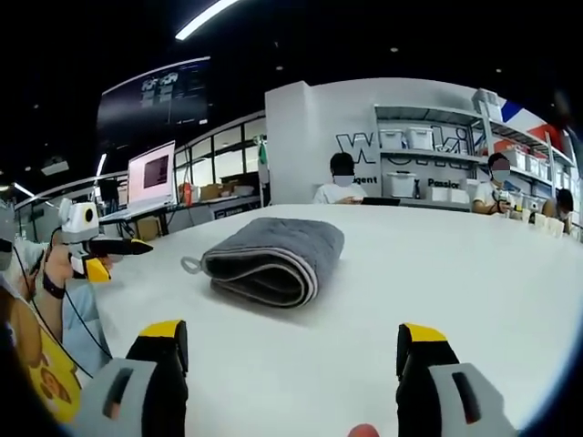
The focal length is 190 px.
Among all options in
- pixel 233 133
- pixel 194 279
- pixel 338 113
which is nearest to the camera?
pixel 194 279

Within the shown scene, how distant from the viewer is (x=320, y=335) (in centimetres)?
17.2

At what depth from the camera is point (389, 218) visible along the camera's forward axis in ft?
2.177

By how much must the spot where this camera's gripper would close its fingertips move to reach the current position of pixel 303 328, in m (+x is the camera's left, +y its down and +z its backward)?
(0.000, 0.044, -0.058)

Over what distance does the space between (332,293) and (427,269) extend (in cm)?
18.1

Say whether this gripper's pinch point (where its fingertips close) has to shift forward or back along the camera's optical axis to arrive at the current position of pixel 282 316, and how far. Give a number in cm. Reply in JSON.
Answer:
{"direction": "forward", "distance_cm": 7.9}

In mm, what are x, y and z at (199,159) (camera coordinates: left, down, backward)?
(2491, -1964, -4401)

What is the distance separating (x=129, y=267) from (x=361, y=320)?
51.4 centimetres

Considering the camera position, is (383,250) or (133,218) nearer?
(383,250)

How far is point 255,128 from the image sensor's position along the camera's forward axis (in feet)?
11.517

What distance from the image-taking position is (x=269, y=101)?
2517 mm

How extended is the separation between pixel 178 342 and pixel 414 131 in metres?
2.276

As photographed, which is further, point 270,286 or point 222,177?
point 222,177

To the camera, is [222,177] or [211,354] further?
[222,177]

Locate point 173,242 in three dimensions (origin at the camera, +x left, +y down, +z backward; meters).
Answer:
(0.395, 0.030, -0.549)

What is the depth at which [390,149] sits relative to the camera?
1742 millimetres

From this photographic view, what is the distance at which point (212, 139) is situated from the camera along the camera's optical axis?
4065 millimetres

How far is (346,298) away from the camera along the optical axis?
231 millimetres

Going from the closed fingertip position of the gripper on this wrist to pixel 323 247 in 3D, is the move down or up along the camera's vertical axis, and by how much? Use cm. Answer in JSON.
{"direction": "up", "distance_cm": 3.7}

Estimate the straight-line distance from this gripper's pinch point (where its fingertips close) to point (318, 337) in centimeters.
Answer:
6.5

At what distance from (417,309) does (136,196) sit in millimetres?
1010

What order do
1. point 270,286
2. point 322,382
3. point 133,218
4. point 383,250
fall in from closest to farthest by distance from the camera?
1. point 322,382
2. point 270,286
3. point 383,250
4. point 133,218

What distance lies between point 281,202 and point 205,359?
281.1cm

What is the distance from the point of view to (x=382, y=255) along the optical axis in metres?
0.352

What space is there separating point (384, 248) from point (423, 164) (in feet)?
8.240

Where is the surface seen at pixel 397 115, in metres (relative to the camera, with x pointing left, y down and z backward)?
(-1.325, -1.503, -1.827)

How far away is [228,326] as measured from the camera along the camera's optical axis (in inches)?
7.46
